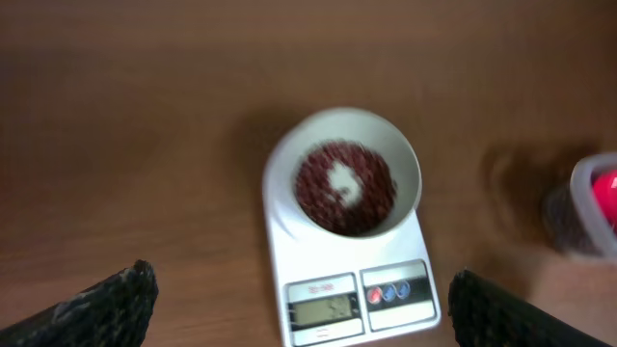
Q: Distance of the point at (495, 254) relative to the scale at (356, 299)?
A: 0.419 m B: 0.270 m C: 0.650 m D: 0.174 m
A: D
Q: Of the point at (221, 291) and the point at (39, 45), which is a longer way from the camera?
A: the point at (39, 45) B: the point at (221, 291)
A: A
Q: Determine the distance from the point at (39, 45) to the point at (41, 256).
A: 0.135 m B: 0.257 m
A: B
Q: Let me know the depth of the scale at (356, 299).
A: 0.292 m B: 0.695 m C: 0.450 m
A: A
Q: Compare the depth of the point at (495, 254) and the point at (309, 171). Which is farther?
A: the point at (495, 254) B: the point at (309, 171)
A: A
